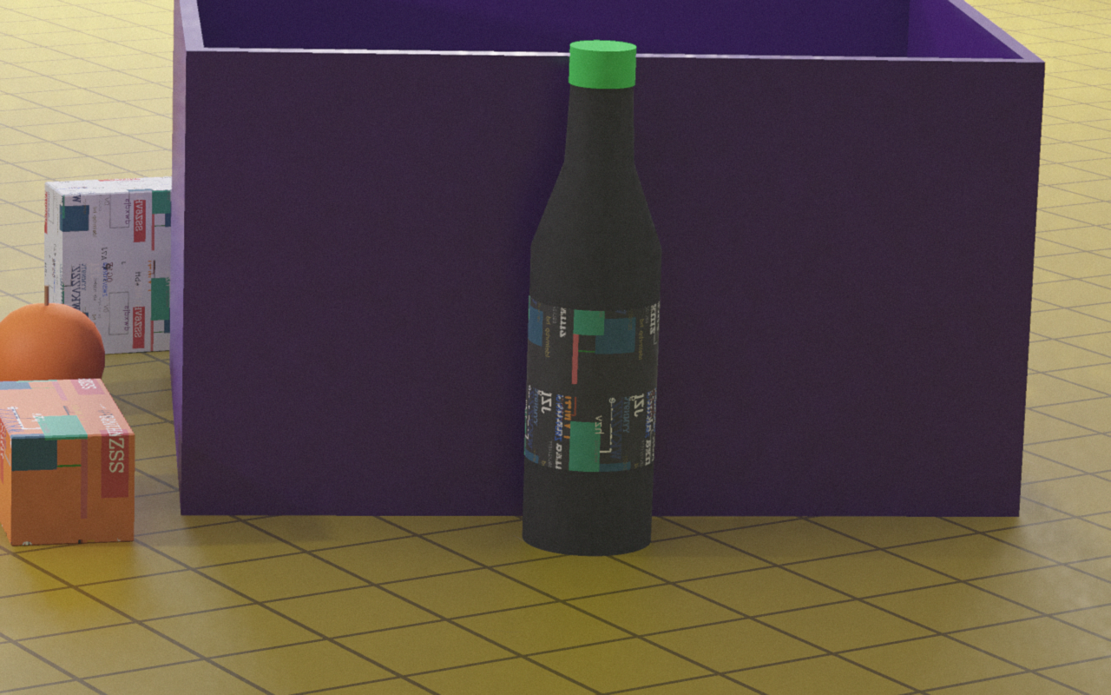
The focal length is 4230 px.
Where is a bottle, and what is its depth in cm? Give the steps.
Pixel: (593, 327)
Edges: (586, 555), (602, 40)
Size in pixels = √((602 - 586)² + (555 - 40)²) = 515 px
Physical size ≈ 23.5 cm
Distance = focal length · physical size / size in pixels = 4230 · 23.5 / 515 = 193.0 cm
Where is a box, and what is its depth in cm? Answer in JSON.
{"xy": [65, 464], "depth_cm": 191.8}
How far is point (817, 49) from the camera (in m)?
2.260
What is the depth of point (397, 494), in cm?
199.0
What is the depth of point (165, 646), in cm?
178.1
